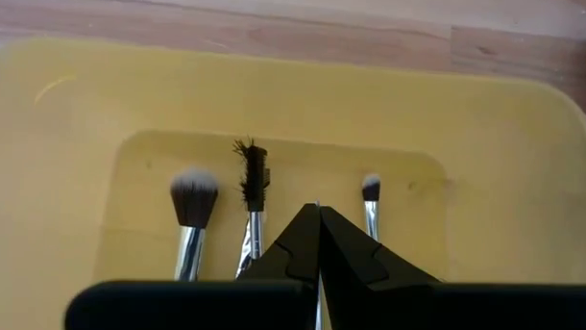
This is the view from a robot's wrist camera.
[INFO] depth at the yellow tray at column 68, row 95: 16.1 cm
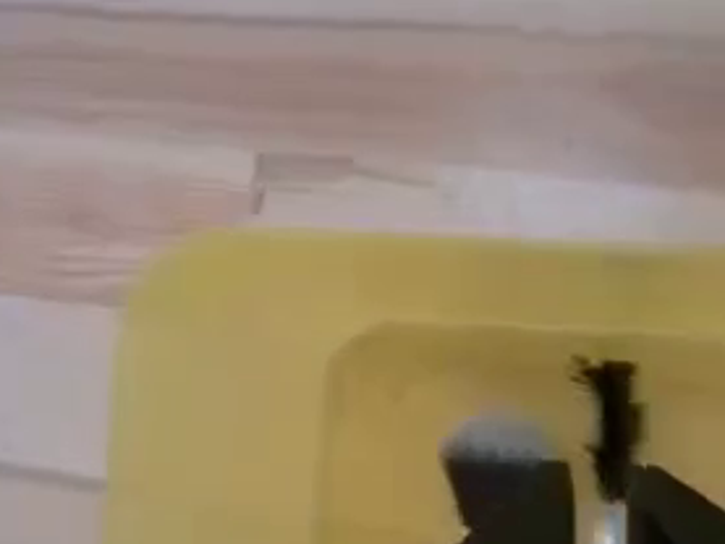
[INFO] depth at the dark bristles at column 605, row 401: 18.4 cm
